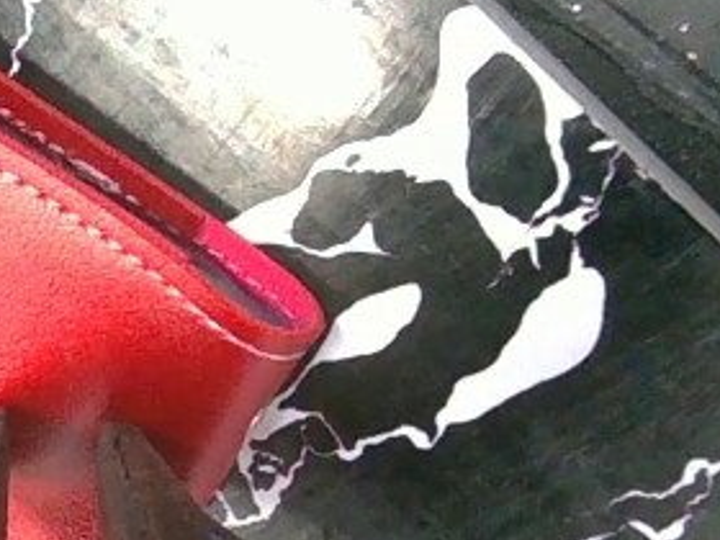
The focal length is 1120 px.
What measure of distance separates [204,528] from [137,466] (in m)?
0.02

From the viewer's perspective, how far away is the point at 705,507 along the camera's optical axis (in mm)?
141

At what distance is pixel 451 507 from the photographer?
5.80 inches

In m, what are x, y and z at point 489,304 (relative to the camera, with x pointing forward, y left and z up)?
(0.140, -0.014, -0.004)

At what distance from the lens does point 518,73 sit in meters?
0.13

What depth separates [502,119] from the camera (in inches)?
5.27

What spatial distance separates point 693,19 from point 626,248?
2.9 centimetres

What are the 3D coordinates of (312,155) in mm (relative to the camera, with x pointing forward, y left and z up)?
(139, 6, 14)

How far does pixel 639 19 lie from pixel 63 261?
7.4 centimetres

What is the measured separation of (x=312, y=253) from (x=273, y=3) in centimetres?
3.1

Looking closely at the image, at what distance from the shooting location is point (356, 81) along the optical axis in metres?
0.14

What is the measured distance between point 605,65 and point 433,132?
0.02 m

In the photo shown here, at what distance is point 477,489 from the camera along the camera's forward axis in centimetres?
14.6

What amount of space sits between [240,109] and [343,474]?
0.05 meters

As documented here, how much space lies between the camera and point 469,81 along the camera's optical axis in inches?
5.25

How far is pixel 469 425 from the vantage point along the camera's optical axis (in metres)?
0.14

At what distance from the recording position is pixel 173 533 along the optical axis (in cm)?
9.8

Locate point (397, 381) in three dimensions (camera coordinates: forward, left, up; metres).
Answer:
(0.144, -0.004, -0.014)
